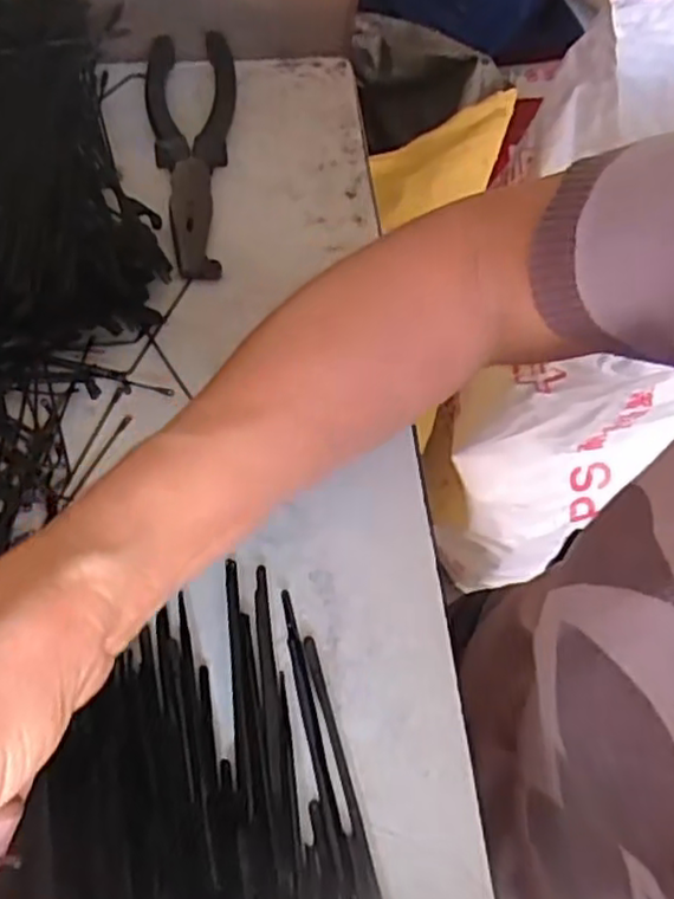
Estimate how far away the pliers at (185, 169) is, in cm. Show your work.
Opposite edges: (206, 33), (205, 279)
Actual size parallel to the image plane ≈ 13.9 cm
Size in the image = √((206 - 205)² + (279 - 33)²) = 246 px
Focal length ≈ 800 px
Distance = focal length · actual size / size in the image = 800 · 13.9 / 246 = 45.2 cm
